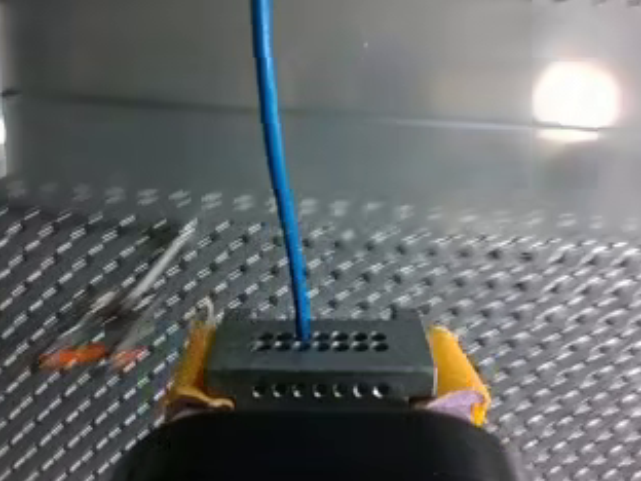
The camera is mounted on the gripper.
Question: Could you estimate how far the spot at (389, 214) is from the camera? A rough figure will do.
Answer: About 15 in from the camera.

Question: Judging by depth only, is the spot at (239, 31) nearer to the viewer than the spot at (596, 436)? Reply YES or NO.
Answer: YES

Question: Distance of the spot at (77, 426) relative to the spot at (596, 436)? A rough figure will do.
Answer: I'd say 14 in.

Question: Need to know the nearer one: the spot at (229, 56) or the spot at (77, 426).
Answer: The spot at (229, 56) is closer to the camera.

